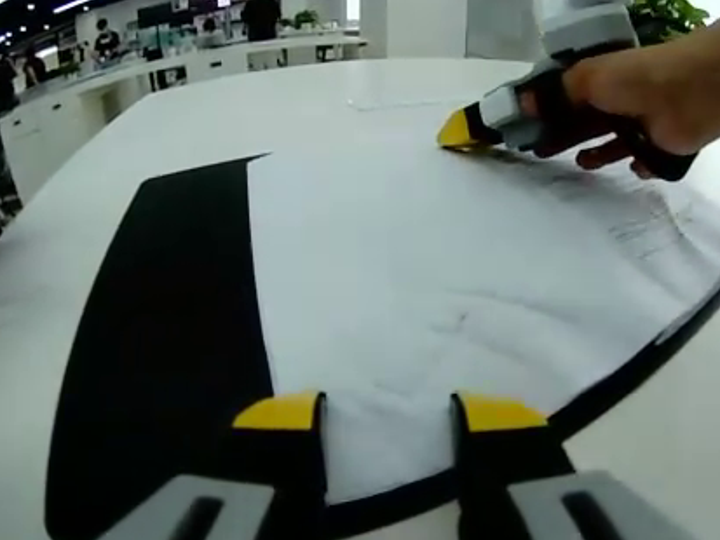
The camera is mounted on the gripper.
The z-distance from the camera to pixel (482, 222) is 8.1 inches.
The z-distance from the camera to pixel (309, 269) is 7.4 inches.
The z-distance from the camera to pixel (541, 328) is 5.5 inches.
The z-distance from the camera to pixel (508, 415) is 3.6 inches.
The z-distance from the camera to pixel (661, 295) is 5.5 inches.
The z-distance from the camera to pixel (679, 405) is 4.0 inches.
